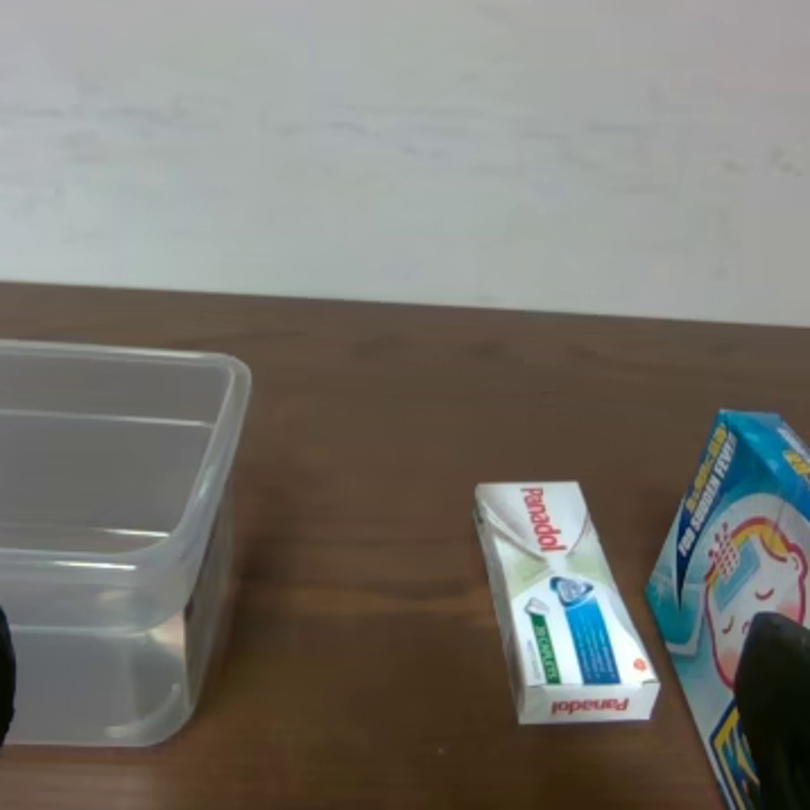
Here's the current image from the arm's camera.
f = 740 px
Prompt: Is the white Panadol box at (584, 675) too wide to fit between gripper fingers that open to 20 millimeters?
Response: yes

Prompt: To be centred horizontally in the shot, must the white Panadol box at (584, 675) move to the right or to the left?
Response: left

